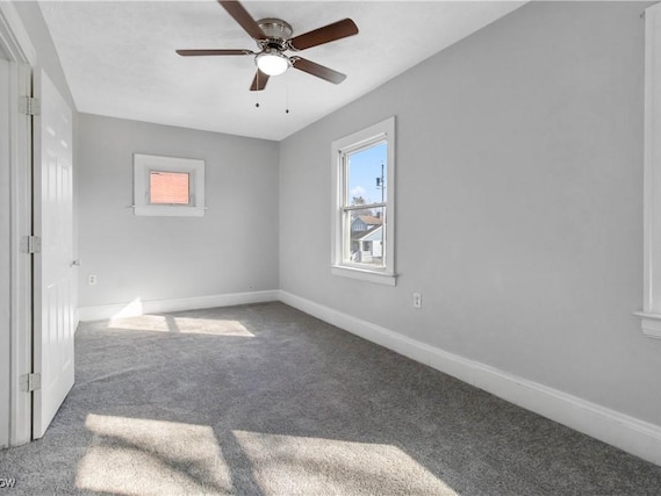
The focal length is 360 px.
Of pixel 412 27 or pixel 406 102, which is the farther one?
pixel 406 102

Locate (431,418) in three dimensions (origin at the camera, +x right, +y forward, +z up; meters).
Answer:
(0.59, 2.15, -1.01)

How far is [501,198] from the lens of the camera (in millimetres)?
2463

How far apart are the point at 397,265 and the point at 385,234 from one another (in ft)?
1.28

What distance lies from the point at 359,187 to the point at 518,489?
9.80 ft

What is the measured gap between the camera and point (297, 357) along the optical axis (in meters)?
3.17

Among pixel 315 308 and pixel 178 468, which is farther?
pixel 315 308

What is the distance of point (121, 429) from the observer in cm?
199

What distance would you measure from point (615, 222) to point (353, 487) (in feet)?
6.01

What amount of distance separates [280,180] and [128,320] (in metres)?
2.83

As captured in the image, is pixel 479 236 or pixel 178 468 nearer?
pixel 178 468

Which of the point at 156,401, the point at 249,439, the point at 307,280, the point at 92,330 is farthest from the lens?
the point at 307,280

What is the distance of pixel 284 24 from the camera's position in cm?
240

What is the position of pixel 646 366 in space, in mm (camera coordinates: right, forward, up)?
(1542, 1807, -579)

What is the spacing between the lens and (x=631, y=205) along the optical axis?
72.9 inches

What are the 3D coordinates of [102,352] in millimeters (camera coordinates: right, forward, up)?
(-2052, 3220, -940)

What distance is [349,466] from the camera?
67.0 inches

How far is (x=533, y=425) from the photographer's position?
209cm

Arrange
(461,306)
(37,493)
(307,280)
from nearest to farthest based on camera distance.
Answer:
(37,493) < (461,306) < (307,280)

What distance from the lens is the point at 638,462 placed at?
1756 mm

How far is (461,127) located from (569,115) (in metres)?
0.76

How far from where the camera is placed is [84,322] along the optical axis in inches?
167

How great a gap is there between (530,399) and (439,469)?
938 mm
